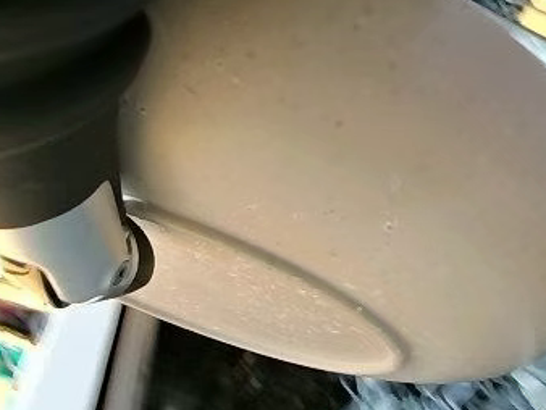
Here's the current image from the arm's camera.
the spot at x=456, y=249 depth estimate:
0.102 metres
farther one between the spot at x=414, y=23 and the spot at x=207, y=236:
The spot at x=207, y=236
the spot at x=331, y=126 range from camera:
0.083 metres
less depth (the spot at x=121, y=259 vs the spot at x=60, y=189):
The spot at x=60, y=189
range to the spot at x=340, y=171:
0.089 metres
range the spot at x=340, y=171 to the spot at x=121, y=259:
0.048 metres
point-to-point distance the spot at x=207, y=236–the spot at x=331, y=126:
0.035 metres
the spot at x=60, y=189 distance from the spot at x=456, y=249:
0.073 metres
